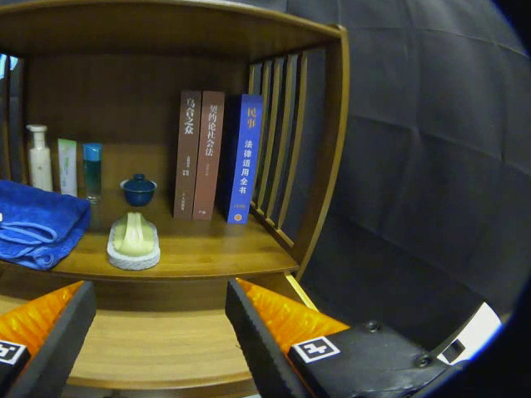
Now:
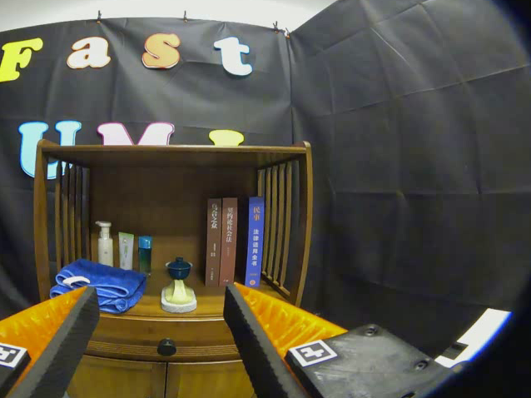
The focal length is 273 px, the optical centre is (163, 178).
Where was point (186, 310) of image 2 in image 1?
[143, 265]
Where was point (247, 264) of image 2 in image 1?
[233, 191]
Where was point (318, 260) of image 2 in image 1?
[304, 190]
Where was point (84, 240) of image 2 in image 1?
[15, 152]
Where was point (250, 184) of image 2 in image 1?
[240, 83]
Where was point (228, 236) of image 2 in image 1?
[208, 148]
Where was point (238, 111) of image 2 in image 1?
hidden
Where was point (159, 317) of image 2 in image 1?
[105, 275]
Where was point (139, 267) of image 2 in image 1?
[85, 187]
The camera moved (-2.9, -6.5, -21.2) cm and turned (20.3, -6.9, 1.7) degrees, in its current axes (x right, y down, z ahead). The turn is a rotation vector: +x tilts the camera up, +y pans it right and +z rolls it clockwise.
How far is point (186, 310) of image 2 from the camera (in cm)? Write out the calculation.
In image 1: (143, 265)
Lens distortion: too large to triangulate
Depth by eye ≈ 49.6 cm
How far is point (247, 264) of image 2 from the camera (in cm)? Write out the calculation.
In image 1: (233, 191)
Lens distortion: too large to triangulate
Depth by eye ≈ 64.2 cm
